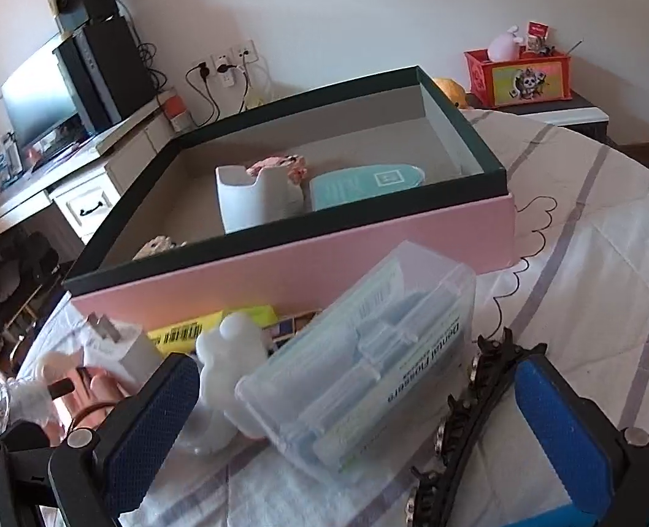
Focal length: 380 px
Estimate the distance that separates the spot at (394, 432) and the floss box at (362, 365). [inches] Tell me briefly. Estimated: 2.1 inches.
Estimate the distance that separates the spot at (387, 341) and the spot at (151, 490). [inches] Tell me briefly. Estimated: 5.5 inches.
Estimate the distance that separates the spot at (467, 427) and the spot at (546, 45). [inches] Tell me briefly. Estimated: 56.9 inches.
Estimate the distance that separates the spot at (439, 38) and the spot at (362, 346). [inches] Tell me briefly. Estimated: 53.0 inches.
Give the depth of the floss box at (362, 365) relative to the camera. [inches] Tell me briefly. 4.4 inches, roughly.
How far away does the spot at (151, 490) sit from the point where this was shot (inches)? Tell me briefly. 5.8 inches from the camera.
